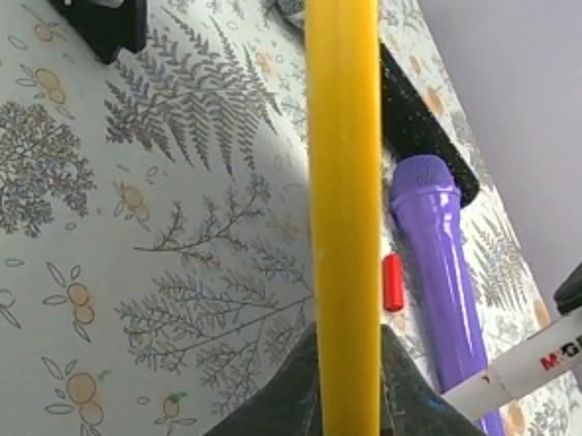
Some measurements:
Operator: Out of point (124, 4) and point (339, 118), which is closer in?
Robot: point (339, 118)
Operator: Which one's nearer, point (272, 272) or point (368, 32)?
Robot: point (368, 32)
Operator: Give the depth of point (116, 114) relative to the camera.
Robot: approx. 36.0 centimetres
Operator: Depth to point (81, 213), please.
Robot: approx. 31.8 centimetres
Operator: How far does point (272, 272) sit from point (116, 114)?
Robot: approx. 11.2 centimetres
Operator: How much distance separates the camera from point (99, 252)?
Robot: approx. 31.6 centimetres
